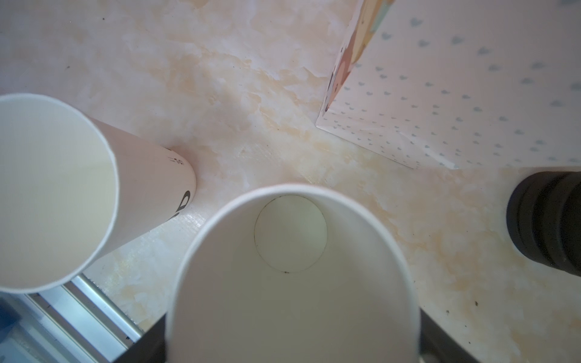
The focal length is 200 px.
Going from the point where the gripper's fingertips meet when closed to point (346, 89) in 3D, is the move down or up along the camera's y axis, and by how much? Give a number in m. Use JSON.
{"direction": "up", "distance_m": 0.093}

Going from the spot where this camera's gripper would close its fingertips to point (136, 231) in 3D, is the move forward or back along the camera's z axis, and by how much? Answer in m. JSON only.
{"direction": "forward", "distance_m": 0.027}

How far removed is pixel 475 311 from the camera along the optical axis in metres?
0.210

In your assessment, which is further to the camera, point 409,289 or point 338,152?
point 338,152

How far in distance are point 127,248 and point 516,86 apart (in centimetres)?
29.7

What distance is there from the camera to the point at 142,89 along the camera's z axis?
0.682 feet

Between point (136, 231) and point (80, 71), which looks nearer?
point (136, 231)

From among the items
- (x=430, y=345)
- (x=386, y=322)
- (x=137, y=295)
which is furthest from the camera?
(x=137, y=295)

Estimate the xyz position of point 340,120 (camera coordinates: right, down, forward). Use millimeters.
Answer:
(38, -40, 165)

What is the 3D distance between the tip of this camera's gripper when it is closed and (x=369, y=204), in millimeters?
141

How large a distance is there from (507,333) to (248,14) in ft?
1.341

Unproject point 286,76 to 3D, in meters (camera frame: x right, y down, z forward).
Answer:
(-0.008, -0.092, 0.210)

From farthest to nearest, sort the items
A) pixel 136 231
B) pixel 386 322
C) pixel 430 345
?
1. pixel 136 231
2. pixel 386 322
3. pixel 430 345

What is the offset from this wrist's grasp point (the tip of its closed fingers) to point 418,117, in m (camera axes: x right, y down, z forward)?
(0.073, -0.080, 0.024)

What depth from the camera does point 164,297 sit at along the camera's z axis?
0.676 ft

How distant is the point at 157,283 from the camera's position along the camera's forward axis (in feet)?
0.676

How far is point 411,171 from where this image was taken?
210mm

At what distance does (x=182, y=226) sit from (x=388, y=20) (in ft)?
0.735

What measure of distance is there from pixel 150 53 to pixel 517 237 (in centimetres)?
41.3

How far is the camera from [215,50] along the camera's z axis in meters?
0.209

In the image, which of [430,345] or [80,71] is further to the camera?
[80,71]

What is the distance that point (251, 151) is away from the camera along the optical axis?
0.208 metres

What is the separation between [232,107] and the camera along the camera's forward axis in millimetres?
209

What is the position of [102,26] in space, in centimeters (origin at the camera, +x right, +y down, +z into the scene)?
(-19.6, -14.0, 20.8)

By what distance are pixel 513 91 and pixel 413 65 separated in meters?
0.035

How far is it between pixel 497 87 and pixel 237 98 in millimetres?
194

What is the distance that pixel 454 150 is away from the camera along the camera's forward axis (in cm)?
13.4
